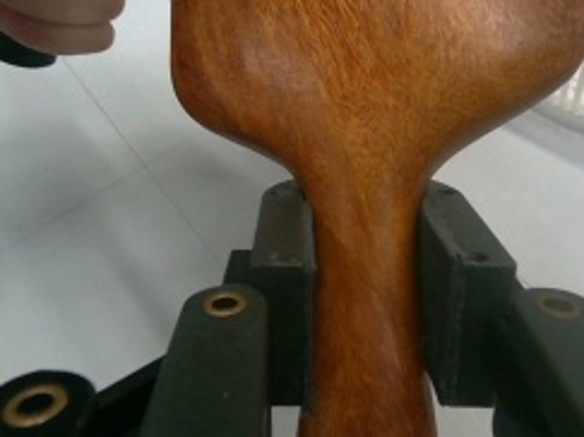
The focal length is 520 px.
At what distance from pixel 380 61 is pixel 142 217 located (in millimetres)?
216

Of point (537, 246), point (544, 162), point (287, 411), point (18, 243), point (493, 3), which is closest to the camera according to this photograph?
point (493, 3)

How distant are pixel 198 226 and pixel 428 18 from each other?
0.653ft

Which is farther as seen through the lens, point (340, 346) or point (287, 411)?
point (287, 411)

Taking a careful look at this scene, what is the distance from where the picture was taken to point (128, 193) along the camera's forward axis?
29.0cm

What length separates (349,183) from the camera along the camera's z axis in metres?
0.09

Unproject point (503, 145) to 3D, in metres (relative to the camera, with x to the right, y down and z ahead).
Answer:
(0.107, -0.037, 0.258)

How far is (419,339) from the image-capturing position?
0.09 metres

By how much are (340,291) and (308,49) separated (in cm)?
4.1

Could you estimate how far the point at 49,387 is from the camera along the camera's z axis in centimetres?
6.1

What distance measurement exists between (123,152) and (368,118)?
0.838ft

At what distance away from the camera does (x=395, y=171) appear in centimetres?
8.7

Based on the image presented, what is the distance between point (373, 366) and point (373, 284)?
0.041ft

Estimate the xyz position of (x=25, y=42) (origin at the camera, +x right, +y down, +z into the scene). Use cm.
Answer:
(-10.0, -6.6, 19.5)

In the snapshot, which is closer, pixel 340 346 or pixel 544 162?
pixel 340 346

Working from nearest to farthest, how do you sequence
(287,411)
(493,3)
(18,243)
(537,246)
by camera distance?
(493,3) < (287,411) < (537,246) < (18,243)

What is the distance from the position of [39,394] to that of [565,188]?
0.771 ft

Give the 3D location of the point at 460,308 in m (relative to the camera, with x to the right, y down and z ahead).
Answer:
(0.024, 0.013, 0.072)

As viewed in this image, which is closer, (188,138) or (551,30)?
(551,30)

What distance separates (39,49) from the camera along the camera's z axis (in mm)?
200

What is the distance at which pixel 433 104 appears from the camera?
0.09 m

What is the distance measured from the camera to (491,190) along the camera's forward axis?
0.24 meters

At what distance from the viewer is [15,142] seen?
0.34m
